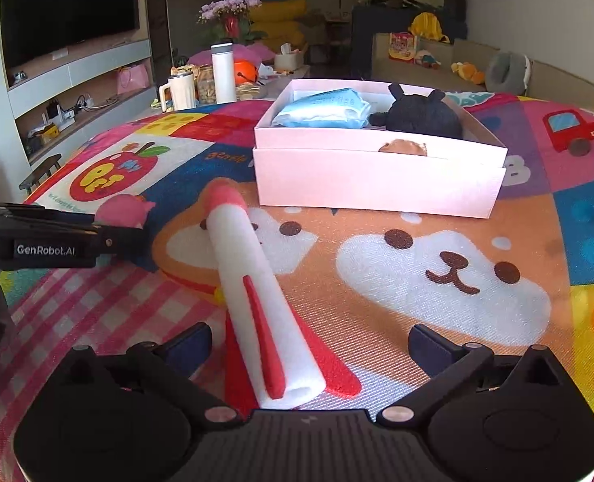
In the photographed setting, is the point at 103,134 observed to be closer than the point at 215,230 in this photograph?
No

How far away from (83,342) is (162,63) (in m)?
3.31

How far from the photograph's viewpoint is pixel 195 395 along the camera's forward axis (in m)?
0.06

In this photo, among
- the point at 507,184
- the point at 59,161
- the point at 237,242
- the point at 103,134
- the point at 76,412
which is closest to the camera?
the point at 76,412

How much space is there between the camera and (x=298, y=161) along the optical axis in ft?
0.71

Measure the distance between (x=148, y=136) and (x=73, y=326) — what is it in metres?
0.34

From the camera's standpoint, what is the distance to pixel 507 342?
0.455 feet

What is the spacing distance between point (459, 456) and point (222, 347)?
13.1cm

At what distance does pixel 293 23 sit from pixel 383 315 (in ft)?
9.69

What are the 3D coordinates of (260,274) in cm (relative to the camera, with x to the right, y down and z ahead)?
(-1.8, 1.7, 15.1)

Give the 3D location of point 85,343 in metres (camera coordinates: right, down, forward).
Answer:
(-0.131, 0.061, 0.144)

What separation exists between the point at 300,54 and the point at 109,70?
1638 millimetres

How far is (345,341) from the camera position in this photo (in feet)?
0.50

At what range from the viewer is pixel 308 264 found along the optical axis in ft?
0.64

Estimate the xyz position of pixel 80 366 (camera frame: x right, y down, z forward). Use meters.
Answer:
(-0.062, 0.034, 0.064)

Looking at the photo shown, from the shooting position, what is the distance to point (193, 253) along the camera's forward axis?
0.21 m

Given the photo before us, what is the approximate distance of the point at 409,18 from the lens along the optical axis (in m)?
1.83

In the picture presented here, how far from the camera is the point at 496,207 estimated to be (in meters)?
0.23

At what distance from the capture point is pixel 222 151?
1.113ft

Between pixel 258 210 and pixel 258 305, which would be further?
pixel 258 210

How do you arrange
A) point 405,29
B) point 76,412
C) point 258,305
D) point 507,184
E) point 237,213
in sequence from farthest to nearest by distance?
point 405,29 → point 507,184 → point 237,213 → point 258,305 → point 76,412

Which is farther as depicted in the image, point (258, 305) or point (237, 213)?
point (237, 213)

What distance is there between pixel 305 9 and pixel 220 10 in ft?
4.60
